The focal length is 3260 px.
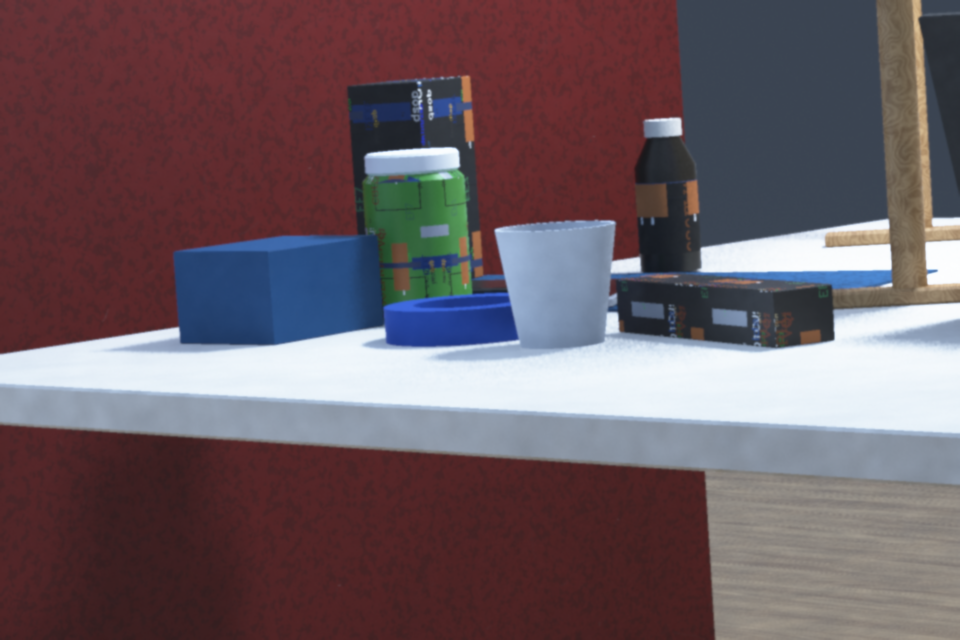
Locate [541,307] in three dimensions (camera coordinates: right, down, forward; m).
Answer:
(0.040, -0.008, 2.123)

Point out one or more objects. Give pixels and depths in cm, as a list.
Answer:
- bottle [667,201]: 262.0 cm

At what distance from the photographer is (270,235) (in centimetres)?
288.3

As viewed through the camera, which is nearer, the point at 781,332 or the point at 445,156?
the point at 781,332

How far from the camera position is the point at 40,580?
2.71 meters

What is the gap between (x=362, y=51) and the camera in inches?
116.52

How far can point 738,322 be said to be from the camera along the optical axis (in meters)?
2.07

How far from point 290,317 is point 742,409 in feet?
1.97

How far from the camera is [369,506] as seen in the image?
2.98 meters

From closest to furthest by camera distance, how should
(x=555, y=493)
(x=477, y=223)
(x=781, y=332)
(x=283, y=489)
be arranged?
(x=781, y=332) → (x=477, y=223) → (x=283, y=489) → (x=555, y=493)

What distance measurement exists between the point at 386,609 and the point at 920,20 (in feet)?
3.44

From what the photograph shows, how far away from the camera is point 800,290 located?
2.05 m

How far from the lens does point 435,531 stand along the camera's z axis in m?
3.04

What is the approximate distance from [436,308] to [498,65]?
91.0cm

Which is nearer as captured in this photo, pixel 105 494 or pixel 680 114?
pixel 105 494

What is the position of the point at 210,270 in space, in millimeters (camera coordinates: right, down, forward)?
(-191, -35, 2304)

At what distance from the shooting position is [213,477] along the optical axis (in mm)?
2841

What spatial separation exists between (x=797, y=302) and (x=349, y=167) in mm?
967
